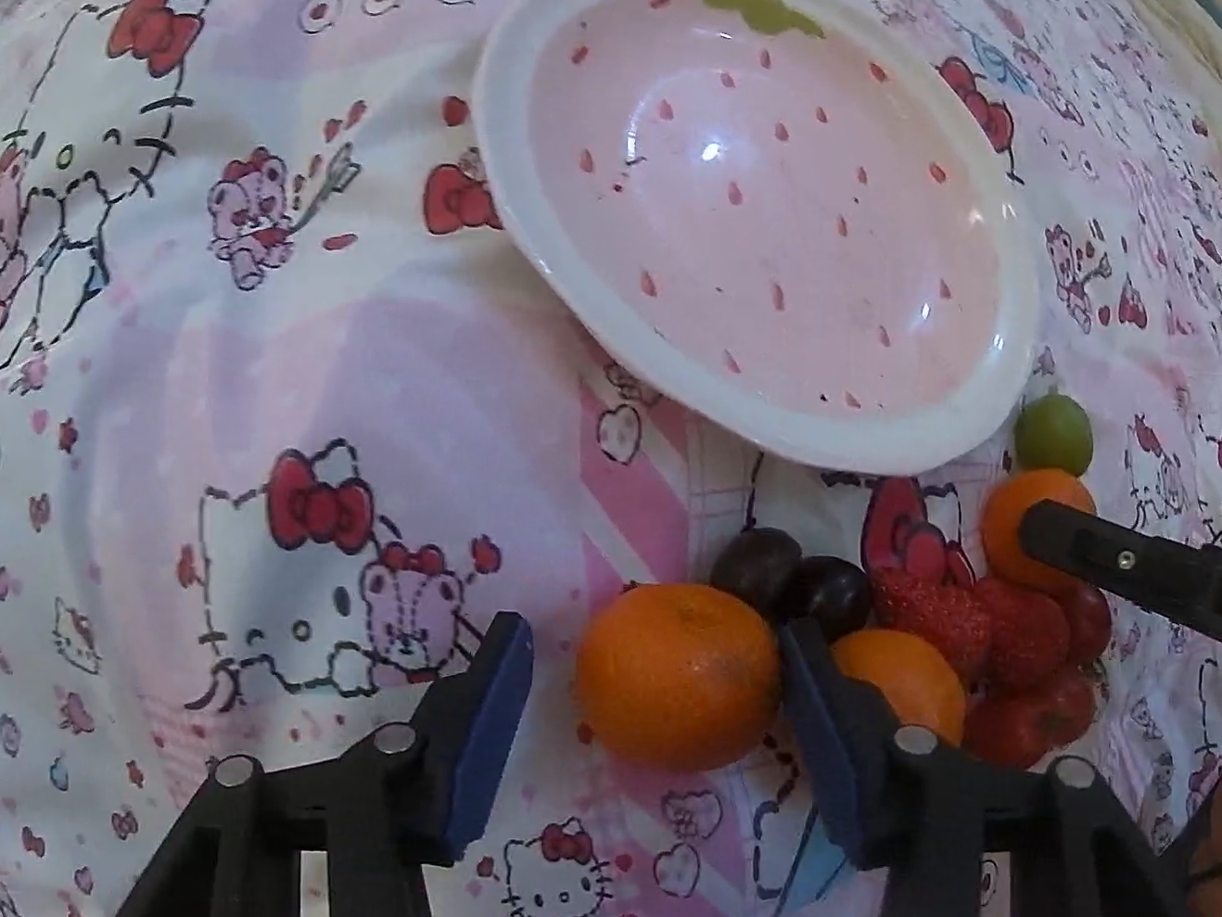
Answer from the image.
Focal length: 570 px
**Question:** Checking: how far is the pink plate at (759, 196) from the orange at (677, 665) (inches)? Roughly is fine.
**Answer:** 6 inches

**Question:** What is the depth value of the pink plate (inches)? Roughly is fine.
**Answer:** 6 inches

